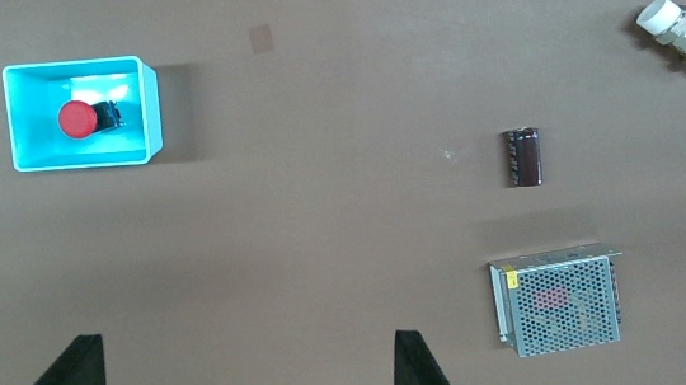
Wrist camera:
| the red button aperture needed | 3.8cm. |
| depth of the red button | 48.8cm. |
